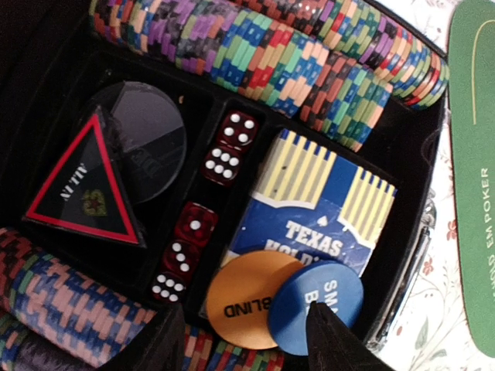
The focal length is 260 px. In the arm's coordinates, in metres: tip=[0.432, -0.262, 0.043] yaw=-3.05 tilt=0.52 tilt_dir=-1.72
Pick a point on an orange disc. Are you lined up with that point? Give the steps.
Orange disc: pixel (243, 289)
Where the gripper would land: (243, 306)
Gap right in the image ≈ 0.000 m
Gap up in the image ≈ 0.008 m
Image right, in the arm's axes = (cos(yaw), sin(yaw)) = (cos(-3.05), sin(-3.05)) = (-0.996, -0.091)
Image up, in the arm's axes = (-sin(yaw), cos(yaw)) = (0.091, -0.996)
Move = gap right * image right + gap up * image up = 0.000 * (-0.996, -0.091) + 0.008 * (0.091, -0.996) = (0.001, -0.008) m
New position = tip + move = (0.432, -0.262) + (0.001, -0.008) = (0.433, -0.270) m
Distance to move = sqrt(0.001^2 + (-0.008)^2) = 0.008 m
Lined up (within 0.02 m)? 0.008 < 0.02, so yes
